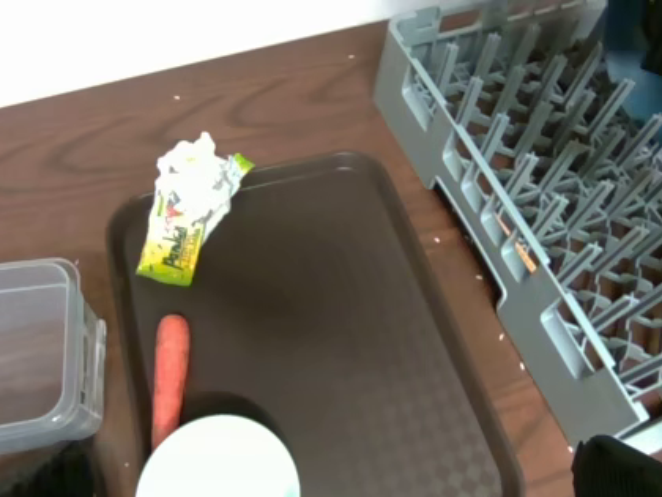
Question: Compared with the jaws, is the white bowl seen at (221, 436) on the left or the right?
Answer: left

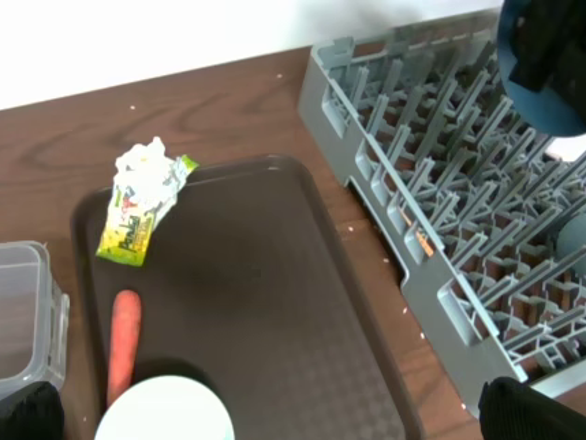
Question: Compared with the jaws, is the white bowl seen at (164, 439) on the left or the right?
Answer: left

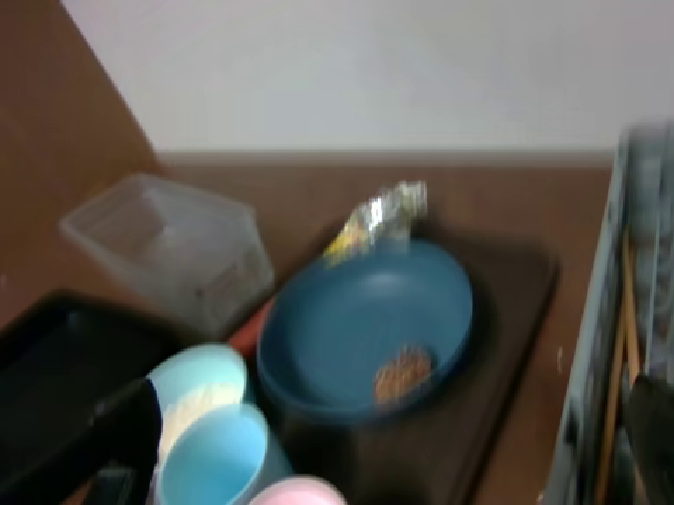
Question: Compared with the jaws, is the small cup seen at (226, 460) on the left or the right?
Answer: left

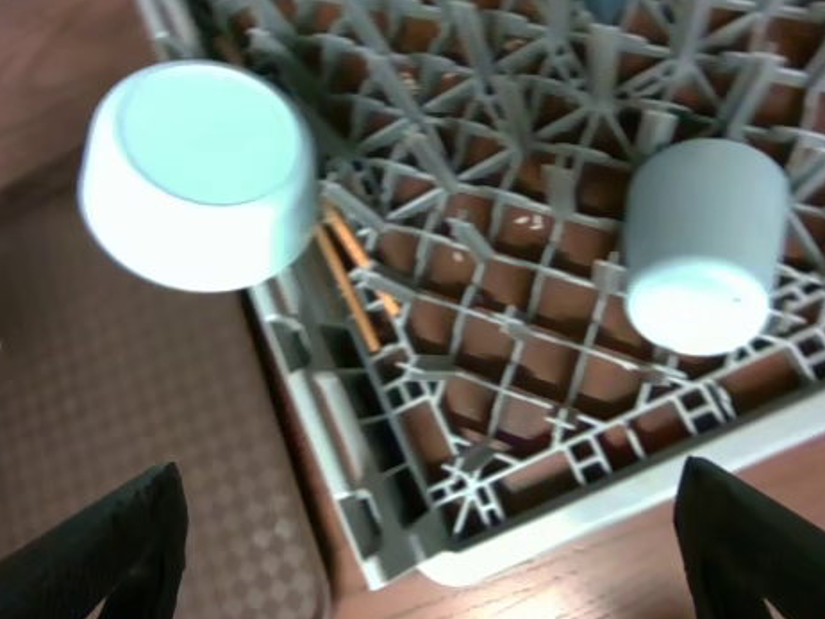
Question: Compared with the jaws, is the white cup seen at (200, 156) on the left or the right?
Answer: left

